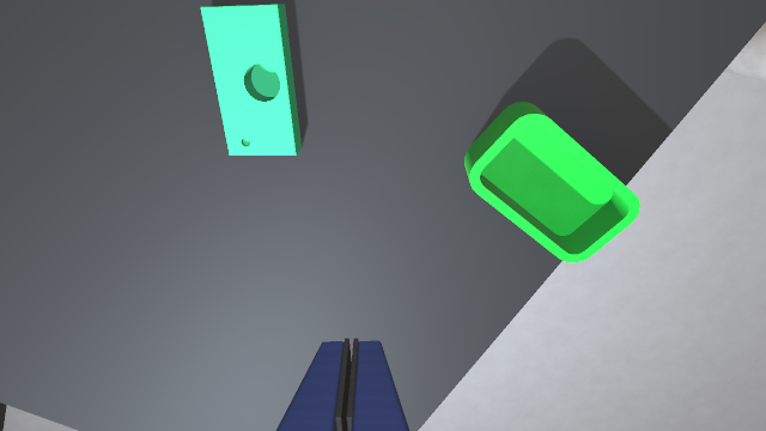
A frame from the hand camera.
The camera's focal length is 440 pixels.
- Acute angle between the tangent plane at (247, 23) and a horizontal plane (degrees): 0
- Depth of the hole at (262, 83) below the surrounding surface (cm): 1.7
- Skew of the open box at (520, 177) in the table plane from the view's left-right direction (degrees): 38
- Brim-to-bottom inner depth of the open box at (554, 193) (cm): 3.2
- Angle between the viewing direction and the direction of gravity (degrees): 27
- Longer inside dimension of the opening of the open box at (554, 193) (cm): 11.7
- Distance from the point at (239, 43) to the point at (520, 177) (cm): 25.3
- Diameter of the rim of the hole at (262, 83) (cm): 2.9
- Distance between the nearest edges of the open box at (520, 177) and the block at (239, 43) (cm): 14.4
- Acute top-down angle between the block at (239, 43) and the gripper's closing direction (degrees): 90
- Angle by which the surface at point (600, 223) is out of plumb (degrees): 0
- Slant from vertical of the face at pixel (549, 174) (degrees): 90
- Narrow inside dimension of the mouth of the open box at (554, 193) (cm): 6.2
